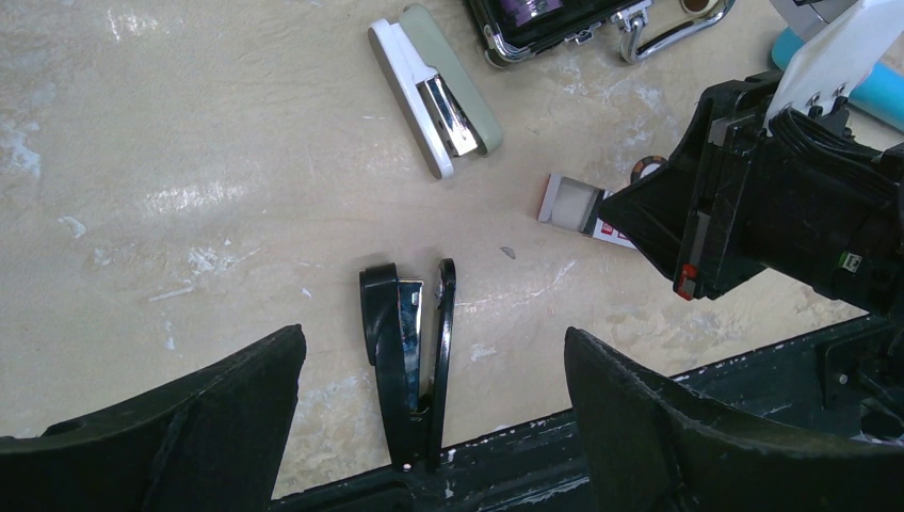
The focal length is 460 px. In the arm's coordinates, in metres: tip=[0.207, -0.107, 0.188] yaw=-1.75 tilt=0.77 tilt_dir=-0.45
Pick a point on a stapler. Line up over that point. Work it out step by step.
Stapler: at (450, 117)
Going straight down, the gripper lands at: (383, 270)
Error right in the picture ≈ 0.042 m
Error up in the picture ≈ 0.099 m
Picture right, in the arm's axes = (cos(yaw), sin(yaw)) = (cos(-1.75), sin(-1.75)) = (-0.178, -0.984)
Picture up, in the arm's axes = (-sin(yaw), cos(yaw)) = (0.984, -0.178)
Move = error right * picture right + error up * picture up = 0.042 * (-0.178, -0.984) + 0.099 * (0.984, -0.178) = (0.090, -0.059) m
New position = tip + move = (0.207, -0.107) + (0.090, -0.059) = (0.297, -0.166) m
Distance to move = sqrt(0.090^2 + (-0.059)^2) = 0.108 m
Lined up already (within 0.02 m)? 0.108 >= 0.02, so no
